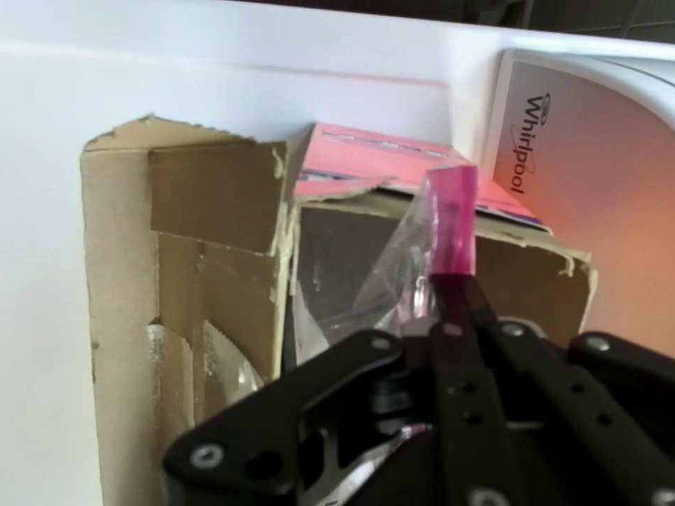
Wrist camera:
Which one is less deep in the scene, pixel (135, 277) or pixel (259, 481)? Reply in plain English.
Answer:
It looks like pixel (259, 481) is nearer.
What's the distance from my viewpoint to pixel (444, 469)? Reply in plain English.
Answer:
Approximately 0.073 m.
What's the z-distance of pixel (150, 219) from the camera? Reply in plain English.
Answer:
Maybe 0.232 m.
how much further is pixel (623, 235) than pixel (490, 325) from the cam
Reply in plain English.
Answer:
0.142 m.
